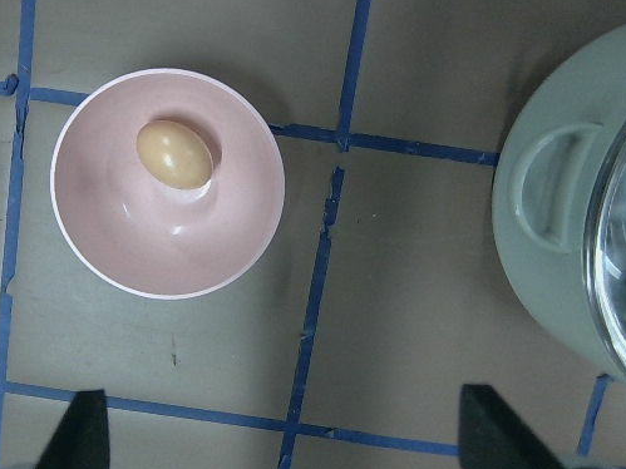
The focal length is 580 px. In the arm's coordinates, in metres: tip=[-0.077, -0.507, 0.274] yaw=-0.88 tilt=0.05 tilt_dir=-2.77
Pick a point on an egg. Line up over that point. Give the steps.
Egg: at (173, 152)
Where the gripper would land: (258, 224)
Offset right in the picture ≈ -0.058 m
Offset up in the picture ≈ 0.049 m
Picture right, in the arm's axes = (cos(yaw), sin(yaw)) = (cos(-0.88), sin(-0.88)) = (0.637, -0.771)
Picture up, in the arm's axes = (-sin(yaw), cos(yaw)) = (0.771, 0.637)
Move = offset right × picture right + offset up × picture up = -0.058 × (0.637, -0.771) + 0.049 × (0.771, 0.637) = (0.001, 0.076) m
New position = tip + move = (-0.077, -0.507) + (0.001, 0.076) = (-0.076, -0.431) m
Distance to move = √(0.001² + 0.076²) = 0.076 m
Lined up already (within 0.02 m)? 0.076 ≥ 0.02, so no
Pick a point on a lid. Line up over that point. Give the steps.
Lid: at (609, 294)
Where the gripper would land: (258, 224)
Offset right in the picture ≈ 0.185 m
Offset up in the picture ≈ -0.021 m
Picture right, in the arm's axes = (cos(yaw), sin(yaw)) = (cos(-0.88), sin(-0.88)) = (0.637, -0.771)
Picture up, in the arm's axes = (-sin(yaw), cos(yaw)) = (0.771, 0.637)
Move = offset right × picture right + offset up × picture up = 0.185 × (0.637, -0.771) + (-0.021) × (0.771, 0.637) = (0.102, -0.156) m
New position = tip + move = (-0.077, -0.507) + (0.102, -0.156) = (0.025, -0.663) m
Distance to move = √(0.102² + (-0.156)²) = 0.186 m
Lined up already (within 0.02 m)? 0.186 ≥ 0.02, so no
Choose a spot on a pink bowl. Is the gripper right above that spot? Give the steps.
Pink bowl: at (164, 242)
Where the gripper would land: (258, 224)
Offset right in the picture ≈ -0.069 m
Offset up in the picture ≈ -0.019 m
Picture right, in the arm's axes = (cos(yaw), sin(yaw)) = (cos(-0.88), sin(-0.88)) = (0.637, -0.771)
Picture up, in the arm's axes = (-sin(yaw), cos(yaw)) = (0.771, 0.637)
Move = offset right × picture right + offset up × picture up = -0.069 × (0.637, -0.771) + (-0.019) × (0.771, 0.637) = (-0.059, 0.041) m
New position = tip + move = (-0.077, -0.507) + (-0.059, 0.041) = (-0.136, -0.466) m
Distance to move = √((-0.059)² + 0.041²) = 0.072 m
Lined up (within 0.02 m)? 0.072 ≥ 0.02, so no
